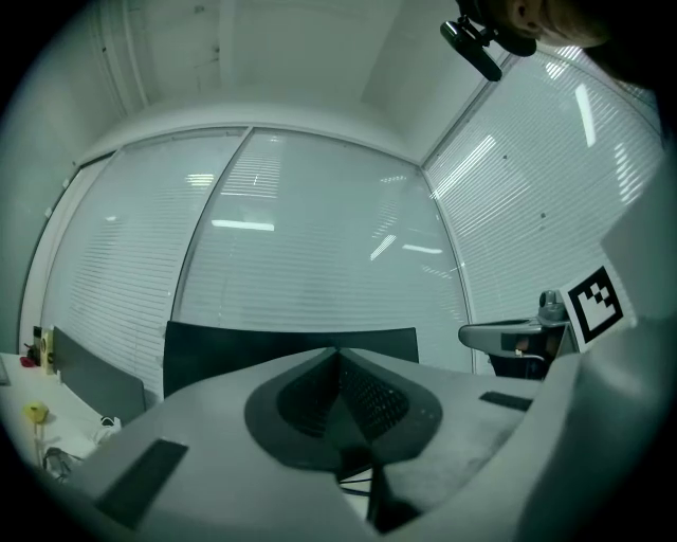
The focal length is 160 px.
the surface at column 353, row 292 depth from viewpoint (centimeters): 56.2
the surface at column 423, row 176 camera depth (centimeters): 102.7
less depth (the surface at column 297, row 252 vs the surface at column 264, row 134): surface at column 297, row 252
